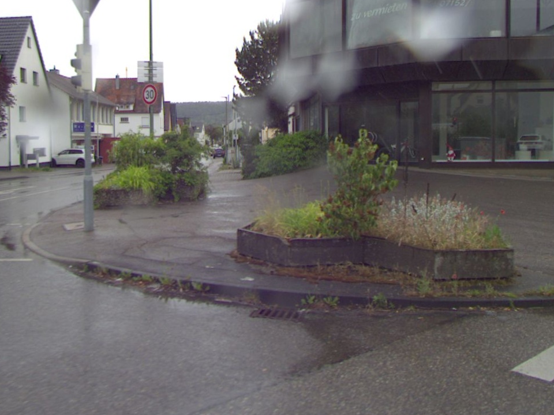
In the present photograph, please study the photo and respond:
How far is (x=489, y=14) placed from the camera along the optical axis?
1131 inches

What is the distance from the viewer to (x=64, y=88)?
51.1 meters

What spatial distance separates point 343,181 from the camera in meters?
7.11

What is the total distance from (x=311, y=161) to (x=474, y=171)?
18.2ft

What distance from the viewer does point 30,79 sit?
4124cm

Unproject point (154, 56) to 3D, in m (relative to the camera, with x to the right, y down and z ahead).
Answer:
(-3.57, -4.24, 16.21)

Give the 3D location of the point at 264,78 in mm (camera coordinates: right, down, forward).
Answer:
(-703, -6947, 31817)

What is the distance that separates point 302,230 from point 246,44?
2745cm

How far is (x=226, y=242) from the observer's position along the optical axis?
26.4 ft

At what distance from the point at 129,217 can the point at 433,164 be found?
1278cm

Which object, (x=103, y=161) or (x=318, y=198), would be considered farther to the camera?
(x=103, y=161)

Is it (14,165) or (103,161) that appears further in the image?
(14,165)

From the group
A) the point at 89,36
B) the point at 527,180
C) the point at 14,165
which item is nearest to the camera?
the point at 89,36

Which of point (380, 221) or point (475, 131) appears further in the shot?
point (475, 131)

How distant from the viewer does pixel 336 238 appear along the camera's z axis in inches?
271

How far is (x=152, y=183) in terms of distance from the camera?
1270 cm

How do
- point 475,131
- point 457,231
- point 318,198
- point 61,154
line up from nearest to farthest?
point 457,231 < point 318,198 < point 475,131 < point 61,154

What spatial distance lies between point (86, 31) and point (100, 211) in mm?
3849

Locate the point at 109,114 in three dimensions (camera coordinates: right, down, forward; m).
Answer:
(-19.90, -10.60, 65.62)

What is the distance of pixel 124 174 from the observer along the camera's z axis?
12.5 metres

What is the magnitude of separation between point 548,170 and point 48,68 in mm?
54270

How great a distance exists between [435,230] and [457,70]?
1378 centimetres

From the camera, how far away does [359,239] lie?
6.96 m
